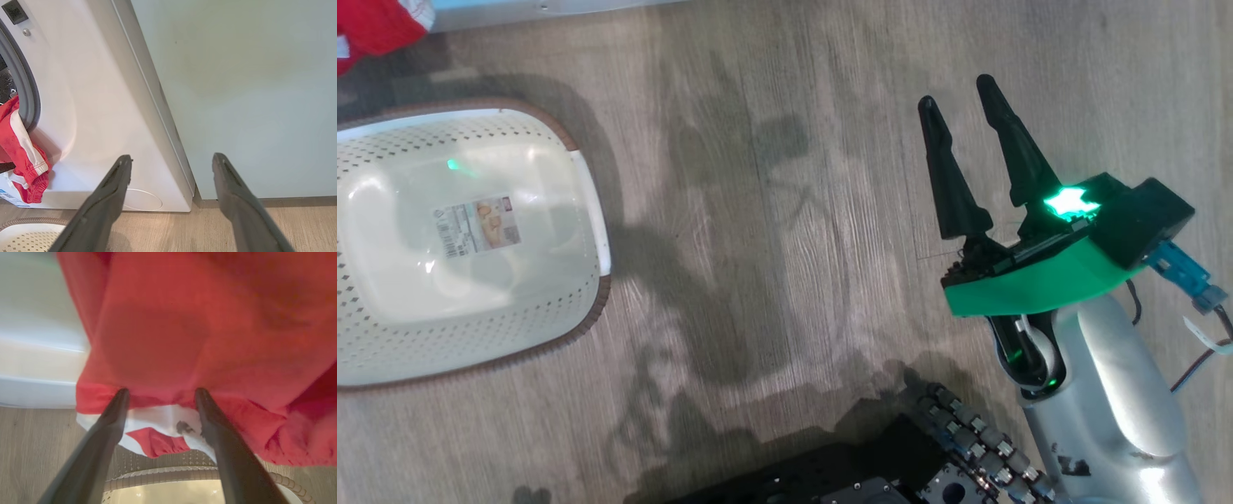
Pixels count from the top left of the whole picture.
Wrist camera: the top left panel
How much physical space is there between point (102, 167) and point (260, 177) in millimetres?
288

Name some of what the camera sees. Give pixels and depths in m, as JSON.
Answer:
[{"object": "clothes", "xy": [11, 144], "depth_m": 0.339}]

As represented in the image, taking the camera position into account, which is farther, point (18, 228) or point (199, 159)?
point (18, 228)

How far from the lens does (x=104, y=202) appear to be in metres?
0.071

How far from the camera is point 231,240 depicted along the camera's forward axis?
1.372 ft

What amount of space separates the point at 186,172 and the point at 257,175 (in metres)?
0.122

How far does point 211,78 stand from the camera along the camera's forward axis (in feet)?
0.731

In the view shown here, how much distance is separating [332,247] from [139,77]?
18.56 inches

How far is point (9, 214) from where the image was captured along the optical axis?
0.688 meters

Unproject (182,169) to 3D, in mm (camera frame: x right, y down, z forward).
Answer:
(27, 80, 360)

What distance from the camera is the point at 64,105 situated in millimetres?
304

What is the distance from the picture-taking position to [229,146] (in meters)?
0.294

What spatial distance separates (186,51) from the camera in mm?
206

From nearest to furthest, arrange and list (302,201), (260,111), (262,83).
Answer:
(262,83), (260,111), (302,201)

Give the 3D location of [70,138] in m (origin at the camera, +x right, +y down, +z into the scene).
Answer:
(-0.166, 0.021, 0.340)

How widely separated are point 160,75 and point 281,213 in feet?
1.377

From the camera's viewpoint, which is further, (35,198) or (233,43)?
(35,198)

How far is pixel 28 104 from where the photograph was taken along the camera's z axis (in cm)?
31.7
